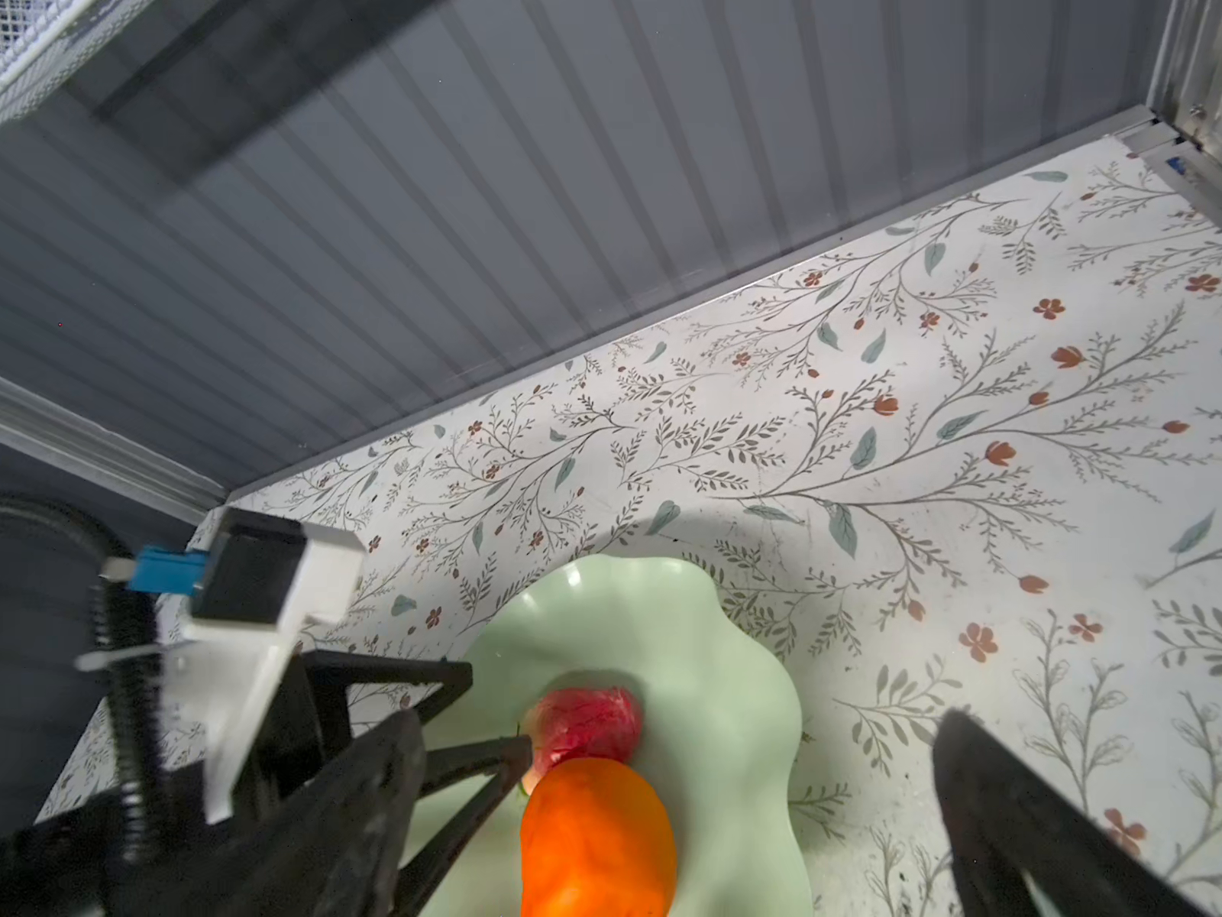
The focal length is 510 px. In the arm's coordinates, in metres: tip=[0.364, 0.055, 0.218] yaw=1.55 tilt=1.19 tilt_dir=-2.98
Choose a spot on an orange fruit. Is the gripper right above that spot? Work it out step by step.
Orange fruit: at (594, 834)
Going straight down, the gripper lands at: (857, 833)
Gap right in the picture: about -0.105 m
Gap up in the picture: about 0.001 m
Picture right, in the arm's axes = (cos(yaw), sin(yaw)) = (cos(1.55), sin(1.55)) = (0.021, 1.000)
Picture up, in the arm's axes = (-sin(yaw), cos(yaw)) = (-1.000, 0.021)
Move = gap right * picture right + gap up * picture up = -0.105 * (0.021, 1.000) + 0.001 * (-1.000, 0.021) = (-0.003, -0.105) m
Goal = tip + move = (0.364, 0.055) + (-0.003, -0.105) = (0.361, -0.050) m
Distance to move = sqrt((-0.003)^2 + (-0.105)^2) = 0.105 m
Lined up (within 0.02 m)? 0.105 >= 0.02, so no
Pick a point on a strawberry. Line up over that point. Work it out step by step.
Strawberry: at (587, 723)
Going straight down, the gripper lands at: (857, 833)
Gap right in the picture: about -0.126 m
Gap up in the picture: about 0.048 m
Picture right, in the arm's axes = (cos(yaw), sin(yaw)) = (cos(1.55), sin(1.55)) = (0.021, 1.000)
Picture up, in the arm's axes = (-sin(yaw), cos(yaw)) = (-1.000, 0.021)
Move = gap right * picture right + gap up * picture up = -0.126 * (0.021, 1.000) + 0.048 * (-1.000, 0.021) = (-0.051, -0.125) m
Goal = tip + move = (0.364, 0.055) + (-0.051, -0.125) = (0.313, -0.070) m
Distance to move = sqrt((-0.051)^2 + (-0.125)^2) = 0.135 m
Lined up before moving (within 0.02 m)? 0.135 >= 0.02, so no
